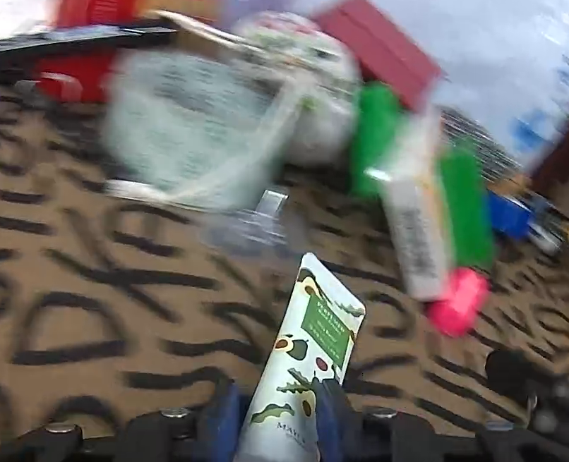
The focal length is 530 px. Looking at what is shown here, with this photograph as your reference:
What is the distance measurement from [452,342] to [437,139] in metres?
0.106

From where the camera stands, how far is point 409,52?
27.7cm

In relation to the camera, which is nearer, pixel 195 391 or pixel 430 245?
pixel 195 391

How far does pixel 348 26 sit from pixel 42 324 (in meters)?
0.209

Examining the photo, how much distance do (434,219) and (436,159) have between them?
1.49 inches

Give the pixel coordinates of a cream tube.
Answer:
(308, 379)

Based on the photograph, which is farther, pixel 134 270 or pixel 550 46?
pixel 550 46

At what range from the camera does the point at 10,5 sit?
26.0 centimetres

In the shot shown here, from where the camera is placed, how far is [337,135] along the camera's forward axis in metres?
0.254

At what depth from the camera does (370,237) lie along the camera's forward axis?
10.85 inches

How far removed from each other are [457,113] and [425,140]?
0.094 m

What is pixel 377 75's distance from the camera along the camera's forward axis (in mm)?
274

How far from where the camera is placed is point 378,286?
0.247 meters

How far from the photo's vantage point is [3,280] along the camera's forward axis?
0.164 meters

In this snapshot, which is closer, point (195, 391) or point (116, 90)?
point (195, 391)

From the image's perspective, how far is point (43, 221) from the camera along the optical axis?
0.192m

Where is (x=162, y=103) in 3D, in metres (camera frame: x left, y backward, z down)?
(0.052, -0.218, -0.056)

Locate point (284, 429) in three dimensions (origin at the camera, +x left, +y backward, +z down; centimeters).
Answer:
(0.0, -13.0, 5.2)
